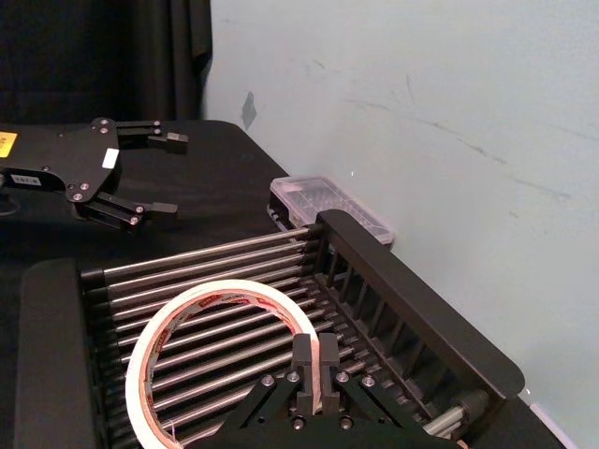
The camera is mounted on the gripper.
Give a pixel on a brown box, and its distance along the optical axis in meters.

No brown box in view, so I can't say.

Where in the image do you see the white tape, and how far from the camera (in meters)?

<226, 291>, 0.196m

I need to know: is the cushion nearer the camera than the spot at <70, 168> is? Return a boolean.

No cushion in view, so I can't say.

